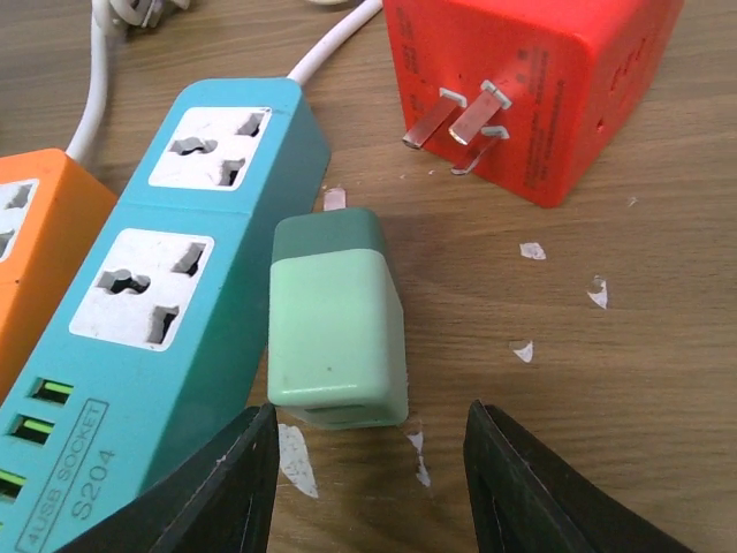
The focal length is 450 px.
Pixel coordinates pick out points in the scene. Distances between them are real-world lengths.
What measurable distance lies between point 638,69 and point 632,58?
15 millimetres

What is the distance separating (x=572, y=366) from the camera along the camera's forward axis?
0.118m

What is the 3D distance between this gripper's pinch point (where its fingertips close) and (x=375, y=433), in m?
0.027

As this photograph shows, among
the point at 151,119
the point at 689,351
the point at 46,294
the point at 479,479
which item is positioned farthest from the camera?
the point at 151,119

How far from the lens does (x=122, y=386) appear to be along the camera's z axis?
0.108 m

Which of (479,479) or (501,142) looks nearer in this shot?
(479,479)

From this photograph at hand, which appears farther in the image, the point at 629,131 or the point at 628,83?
the point at 629,131

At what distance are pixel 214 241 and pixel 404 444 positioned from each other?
0.075m

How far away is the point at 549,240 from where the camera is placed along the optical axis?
137mm

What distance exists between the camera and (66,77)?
9.39 inches

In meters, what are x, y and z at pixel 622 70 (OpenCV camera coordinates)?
(0.063, -0.052, 0.112)

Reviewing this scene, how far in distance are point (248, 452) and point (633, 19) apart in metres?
0.118

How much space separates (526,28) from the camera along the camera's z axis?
9.7cm

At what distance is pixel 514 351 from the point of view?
12.3 cm

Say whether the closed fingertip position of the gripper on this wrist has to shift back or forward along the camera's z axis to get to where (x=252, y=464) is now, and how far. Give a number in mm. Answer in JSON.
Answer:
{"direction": "back", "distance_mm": 18}

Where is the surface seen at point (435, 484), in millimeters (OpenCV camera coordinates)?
(16, 52, 112)

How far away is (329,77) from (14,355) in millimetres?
153

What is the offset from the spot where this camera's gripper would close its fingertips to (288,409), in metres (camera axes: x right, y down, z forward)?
(-0.018, -0.006, -0.002)

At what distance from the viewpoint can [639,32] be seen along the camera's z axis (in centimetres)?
10.6

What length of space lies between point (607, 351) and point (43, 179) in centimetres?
18.7

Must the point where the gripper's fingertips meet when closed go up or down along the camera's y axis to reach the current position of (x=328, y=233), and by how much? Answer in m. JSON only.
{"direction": "up", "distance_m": 0.043}

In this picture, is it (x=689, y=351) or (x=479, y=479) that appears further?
(x=689, y=351)

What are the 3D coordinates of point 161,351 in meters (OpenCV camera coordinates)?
(-0.051, 0.018, 0.111)

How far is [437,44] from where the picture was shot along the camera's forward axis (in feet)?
0.388

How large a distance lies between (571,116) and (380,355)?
2.88 inches

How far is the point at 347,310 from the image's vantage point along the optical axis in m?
0.094

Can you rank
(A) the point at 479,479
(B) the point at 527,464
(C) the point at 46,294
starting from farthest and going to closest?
1. (C) the point at 46,294
2. (A) the point at 479,479
3. (B) the point at 527,464
